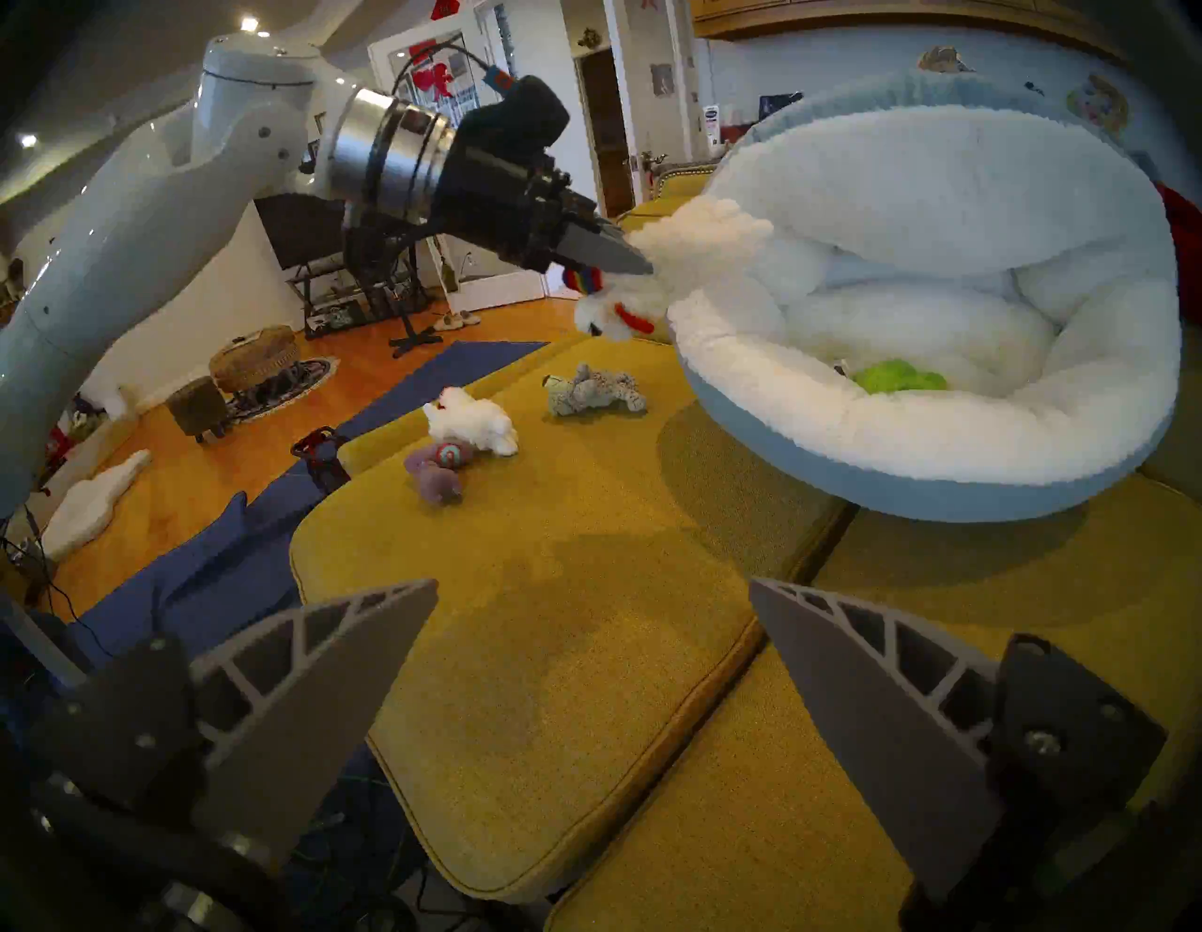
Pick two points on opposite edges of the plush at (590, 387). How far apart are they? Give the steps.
Real size ≈ 12.1 cm
Opposite edges: (548, 390), (637, 385)
Size in the image = √((637 - 548)² + (390 - 385)²) = 89 px
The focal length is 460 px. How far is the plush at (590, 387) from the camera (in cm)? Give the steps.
Depth = focal length × real size / size in the image = 460 × 12.1 / 89 = 62.5 cm
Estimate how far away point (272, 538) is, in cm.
166.8
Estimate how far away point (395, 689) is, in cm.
38.2
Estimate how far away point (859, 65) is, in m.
1.42
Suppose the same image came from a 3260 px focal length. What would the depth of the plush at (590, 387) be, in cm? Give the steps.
Depth = focal length × real size / size in the image = 3260 × 12.1 / 89 = 443.2 cm
